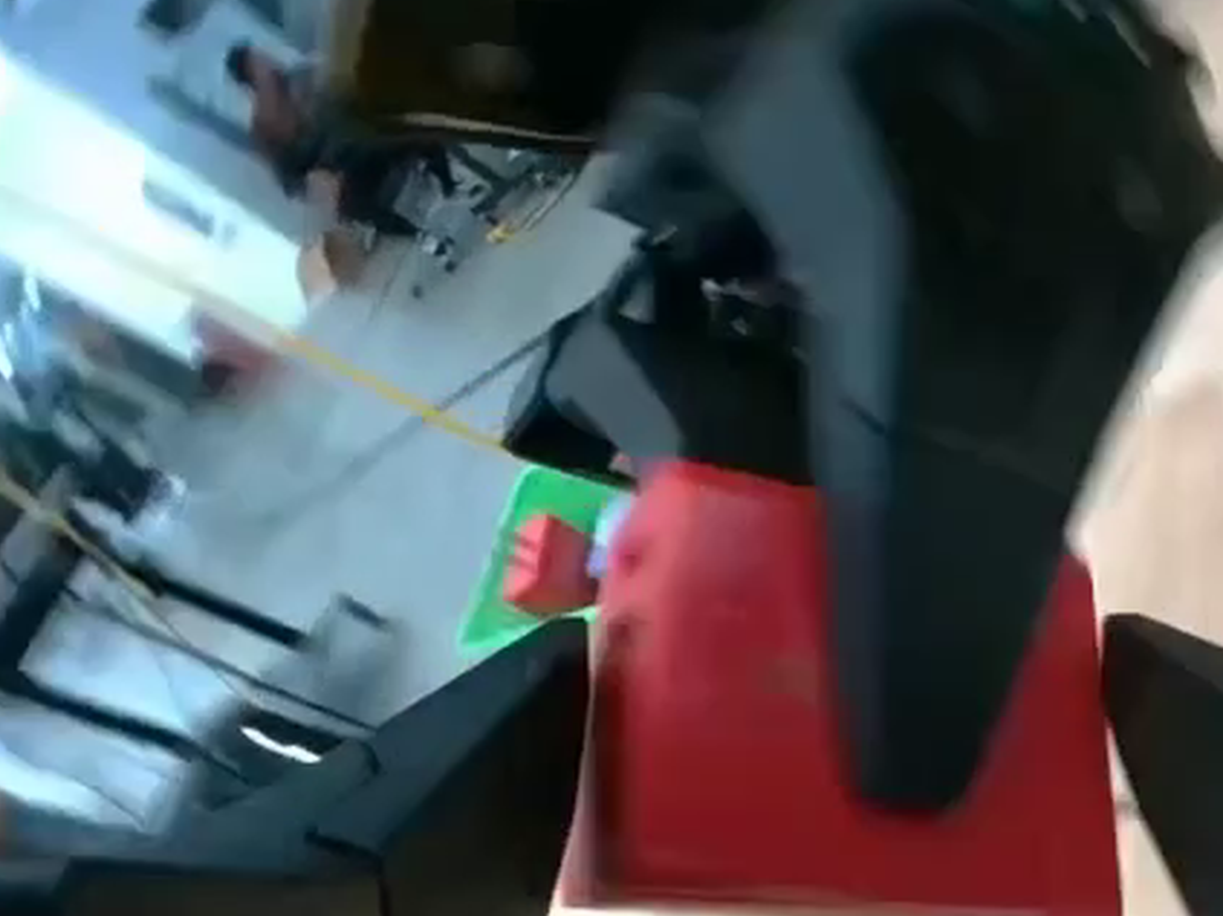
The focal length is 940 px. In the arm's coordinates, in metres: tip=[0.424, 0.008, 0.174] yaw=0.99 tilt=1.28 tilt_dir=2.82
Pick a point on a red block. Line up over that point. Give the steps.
Red block: at (750, 793)
Where the gripper would land: (840, 647)
Offset right in the picture ≈ -0.008 m
Offset up in the picture ≈ -0.019 m
Picture right, in the arm's axes = (cos(yaw), sin(yaw)) = (cos(0.99), sin(0.99)) = (0.549, 0.836)
Picture up, in the arm's axes = (-sin(yaw), cos(yaw)) = (-0.836, 0.549)
Move = offset right · picture right + offset up · picture up = -0.008 · (0.549, 0.836) + (-0.019) · (-0.836, 0.549) = (0.011, -0.017) m
New position = tip + move = (0.424, 0.008) + (0.011, -0.017) = (0.435, -0.009) m
Length of the move = √(0.011² + (-0.017)²) = 0.02025 m
Lined up already (within 0.02 m)? 0.02025 ≥ 0.02, so no
